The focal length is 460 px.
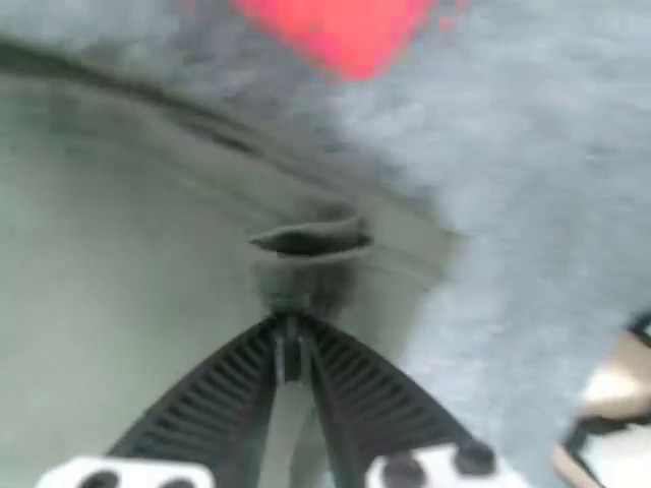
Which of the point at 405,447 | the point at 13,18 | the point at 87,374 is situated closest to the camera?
the point at 405,447

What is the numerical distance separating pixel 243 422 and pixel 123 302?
86 millimetres

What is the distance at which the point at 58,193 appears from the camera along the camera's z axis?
0.146 metres

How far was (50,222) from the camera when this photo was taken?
14.9 centimetres

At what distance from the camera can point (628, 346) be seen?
0.558ft

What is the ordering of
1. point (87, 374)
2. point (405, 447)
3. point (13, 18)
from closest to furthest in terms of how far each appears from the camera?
point (405, 447)
point (13, 18)
point (87, 374)

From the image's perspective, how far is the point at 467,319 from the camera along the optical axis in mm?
167

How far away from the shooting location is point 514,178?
151 mm

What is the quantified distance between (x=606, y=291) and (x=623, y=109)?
61 mm

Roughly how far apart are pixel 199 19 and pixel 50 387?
0.443ft

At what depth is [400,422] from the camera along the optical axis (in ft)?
0.292

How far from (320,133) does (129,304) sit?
8.6 centimetres

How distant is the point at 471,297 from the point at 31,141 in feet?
0.503

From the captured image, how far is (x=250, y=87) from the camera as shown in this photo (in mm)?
144

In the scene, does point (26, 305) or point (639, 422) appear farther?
point (639, 422)

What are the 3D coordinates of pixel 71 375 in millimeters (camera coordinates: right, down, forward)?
(-89, 46, 163)

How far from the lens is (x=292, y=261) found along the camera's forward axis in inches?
5.91

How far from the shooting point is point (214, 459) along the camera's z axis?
8.1 cm

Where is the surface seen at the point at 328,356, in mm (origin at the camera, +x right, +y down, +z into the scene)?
(1, 27, 112)

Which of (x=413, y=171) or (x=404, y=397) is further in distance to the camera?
(x=413, y=171)

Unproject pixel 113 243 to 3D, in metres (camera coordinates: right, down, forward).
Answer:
(-0.069, -0.001, 0.151)

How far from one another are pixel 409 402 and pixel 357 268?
0.063 m
